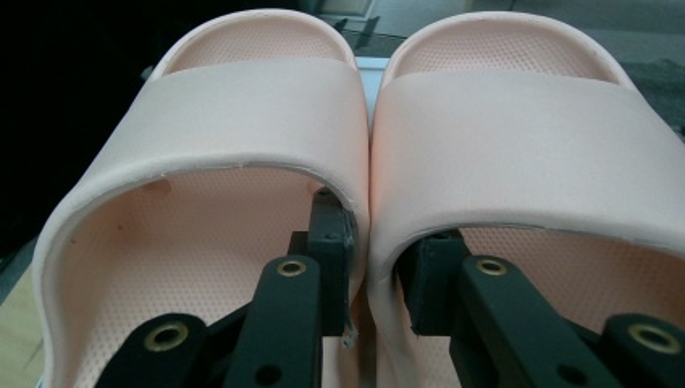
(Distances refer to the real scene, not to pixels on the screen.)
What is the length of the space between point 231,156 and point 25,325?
0.416 metres

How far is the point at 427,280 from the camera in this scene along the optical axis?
0.252ft

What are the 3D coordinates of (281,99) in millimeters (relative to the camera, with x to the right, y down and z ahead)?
(-17, -27, 100)

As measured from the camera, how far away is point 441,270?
3.01 inches

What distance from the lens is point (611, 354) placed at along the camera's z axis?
5.6 cm

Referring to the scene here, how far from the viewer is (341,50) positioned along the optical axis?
0.172 m

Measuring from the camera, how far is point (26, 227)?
1.060m

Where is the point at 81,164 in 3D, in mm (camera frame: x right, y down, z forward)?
(-858, -97, 1149)

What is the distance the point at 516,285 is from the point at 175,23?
1.628 m

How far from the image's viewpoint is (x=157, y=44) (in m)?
1.324

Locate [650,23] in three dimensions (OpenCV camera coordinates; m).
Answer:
(1.339, -0.739, 1.518)

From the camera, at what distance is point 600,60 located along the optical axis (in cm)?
16.1

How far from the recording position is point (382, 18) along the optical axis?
190.5 cm

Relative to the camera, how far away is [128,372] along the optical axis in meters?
0.049
